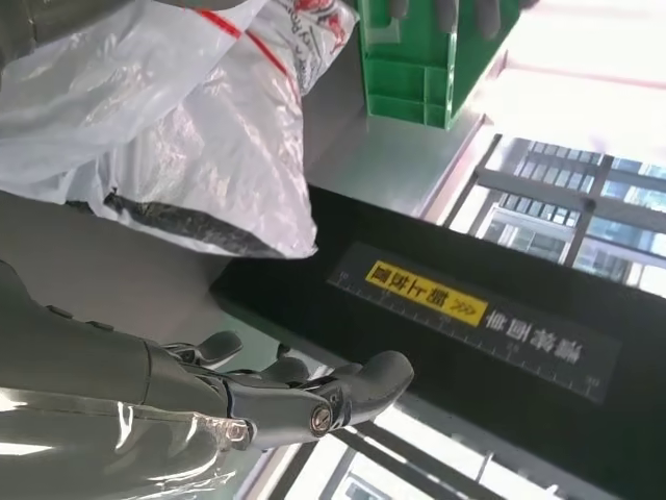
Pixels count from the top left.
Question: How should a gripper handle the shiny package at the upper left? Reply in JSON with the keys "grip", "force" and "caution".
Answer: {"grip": "wrap the fingers around the body of the package", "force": "gentle but firm", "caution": "avoid piercing or tearing the thin plastic"}

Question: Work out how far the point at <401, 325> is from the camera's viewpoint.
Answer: The z-distance from the camera to the point at <401, 325> is 309 mm.

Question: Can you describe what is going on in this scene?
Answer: A dark robotic hand reaches in at the lower left, near some shiny plastic packages at the upper left. A black panel with a yellow and grey printed strip runs across the view, and a green plastic container is at the top. Bright windows with buildings outside can be seen on the right.

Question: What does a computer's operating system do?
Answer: It manages the computer's hardware and lets other programs run on it.

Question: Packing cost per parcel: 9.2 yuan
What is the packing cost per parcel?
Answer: 9.2 yuan

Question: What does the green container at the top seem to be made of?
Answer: It seems to be made of hard moulded plastic.

